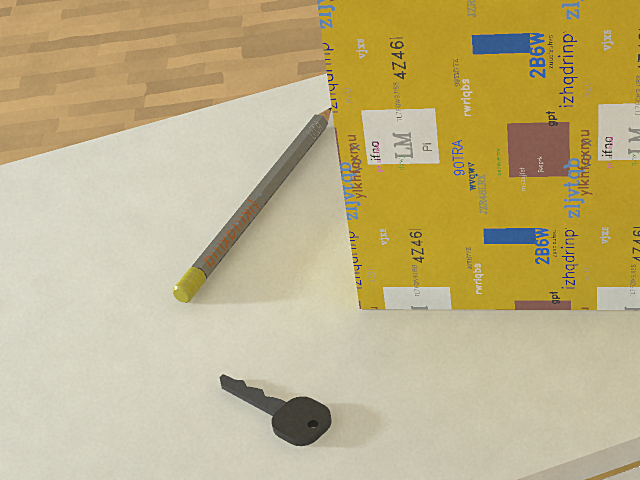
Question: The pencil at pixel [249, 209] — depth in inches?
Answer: approximately 22.9 in

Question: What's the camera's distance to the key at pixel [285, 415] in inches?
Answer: approximately 19.1 in

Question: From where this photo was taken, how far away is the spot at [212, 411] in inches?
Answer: approximately 19.5 in

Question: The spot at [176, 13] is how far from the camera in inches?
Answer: approximately 67.0 in

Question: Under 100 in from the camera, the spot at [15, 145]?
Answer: yes

